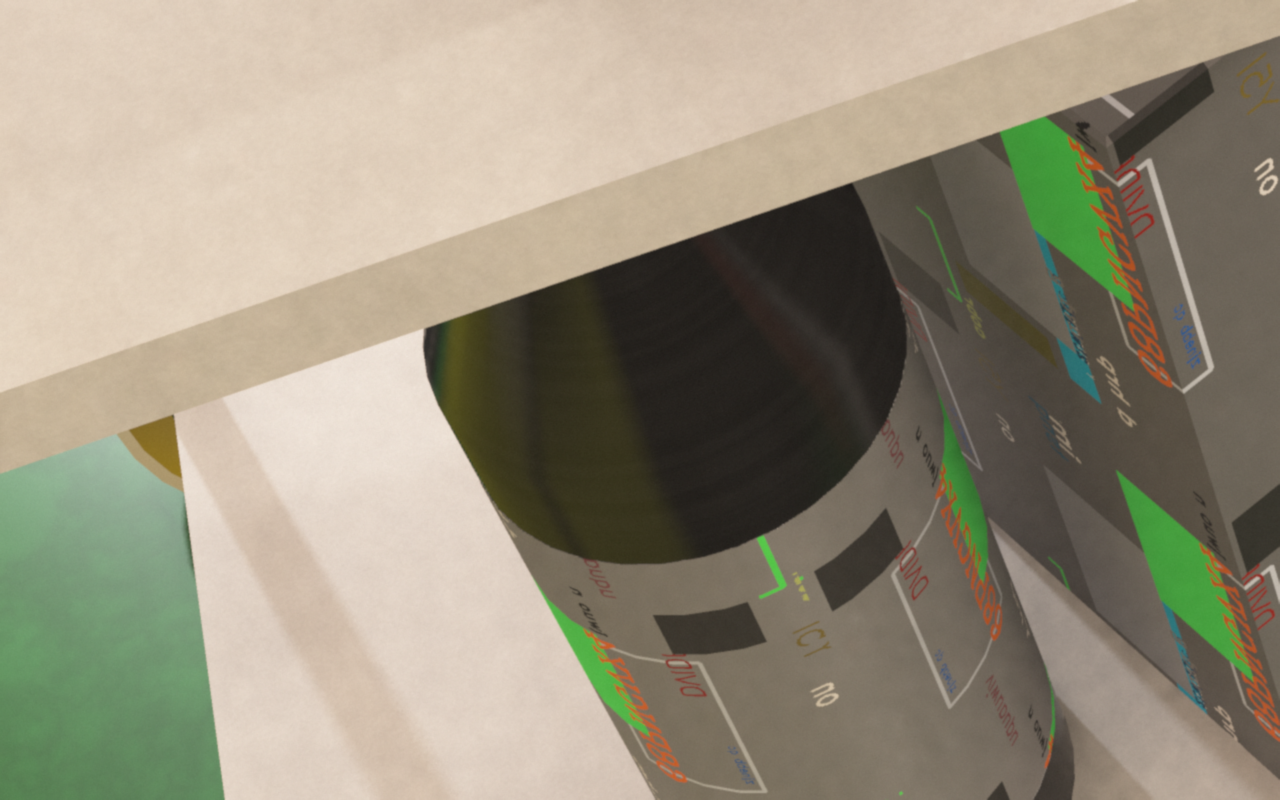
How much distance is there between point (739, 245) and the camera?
19.83 inches

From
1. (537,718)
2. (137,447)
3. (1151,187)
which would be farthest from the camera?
(137,447)

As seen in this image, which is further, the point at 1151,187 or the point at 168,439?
the point at 168,439

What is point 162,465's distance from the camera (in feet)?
3.177

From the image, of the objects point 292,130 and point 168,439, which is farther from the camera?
point 168,439

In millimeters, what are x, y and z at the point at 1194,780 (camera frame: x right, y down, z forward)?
(85, 58, 610)

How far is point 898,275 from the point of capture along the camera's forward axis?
1.967 feet

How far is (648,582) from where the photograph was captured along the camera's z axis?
529 millimetres

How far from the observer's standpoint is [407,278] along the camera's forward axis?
44.6 centimetres

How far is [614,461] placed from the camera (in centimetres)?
51.0

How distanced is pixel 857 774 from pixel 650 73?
15.1 centimetres

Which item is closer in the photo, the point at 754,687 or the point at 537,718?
the point at 754,687

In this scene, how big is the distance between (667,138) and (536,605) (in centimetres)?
23.5

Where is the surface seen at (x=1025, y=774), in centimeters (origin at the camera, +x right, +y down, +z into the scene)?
(5.7, 5.6, 59.4)

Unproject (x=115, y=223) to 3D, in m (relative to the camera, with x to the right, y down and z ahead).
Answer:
(-0.060, -0.020, 0.459)

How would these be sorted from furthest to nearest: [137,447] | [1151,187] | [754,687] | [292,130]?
1. [137,447]
2. [754,687]
3. [1151,187]
4. [292,130]

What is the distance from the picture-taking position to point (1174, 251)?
0.501 metres

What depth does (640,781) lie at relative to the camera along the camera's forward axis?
0.640 m

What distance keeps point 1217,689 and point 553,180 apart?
7.75 inches

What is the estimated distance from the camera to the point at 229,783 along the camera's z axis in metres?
0.664

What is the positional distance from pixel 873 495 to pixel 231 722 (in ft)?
0.581

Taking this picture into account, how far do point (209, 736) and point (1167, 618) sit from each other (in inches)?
15.65

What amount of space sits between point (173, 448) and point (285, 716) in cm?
32.1
